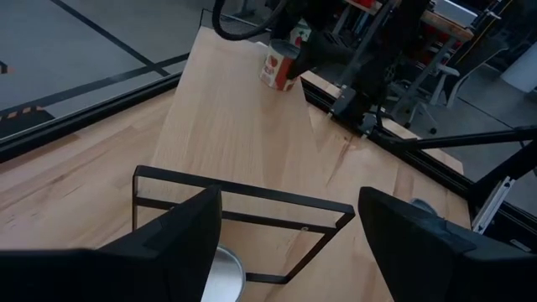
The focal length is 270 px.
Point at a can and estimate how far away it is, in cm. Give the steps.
Pixel: (282, 54)
Edges: (274, 88), (288, 42)
Size in pixels = sqrt((288 - 274)**2 + (88 - 42)**2) = 48 px
Physical size ~ 7.7 cm
Distance from the camera = focal length * physical size / size in pixels = 270 * 7.7 / 48 = 43.3 cm
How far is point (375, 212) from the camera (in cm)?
9.3
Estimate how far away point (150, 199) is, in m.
0.237
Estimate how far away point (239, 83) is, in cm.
42.4
